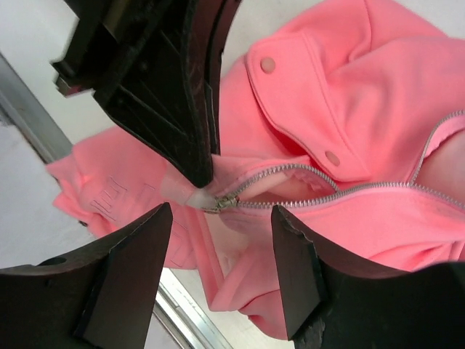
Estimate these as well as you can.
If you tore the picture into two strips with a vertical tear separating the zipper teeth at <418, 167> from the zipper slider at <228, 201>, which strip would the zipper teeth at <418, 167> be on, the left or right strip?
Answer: right
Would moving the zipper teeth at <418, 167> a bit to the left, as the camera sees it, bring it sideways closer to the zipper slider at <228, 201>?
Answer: yes
